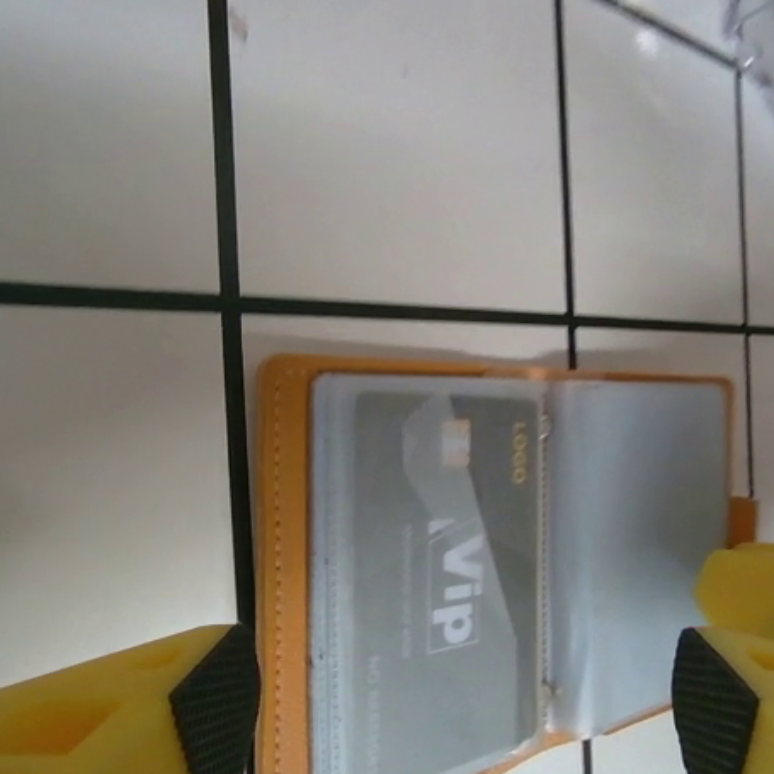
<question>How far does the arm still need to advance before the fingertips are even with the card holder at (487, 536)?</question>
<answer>6.1 centimeters</answer>
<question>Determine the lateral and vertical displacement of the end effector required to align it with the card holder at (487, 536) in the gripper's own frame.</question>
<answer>0.6 centimeters to the right / 2.5 centimeters down</answer>
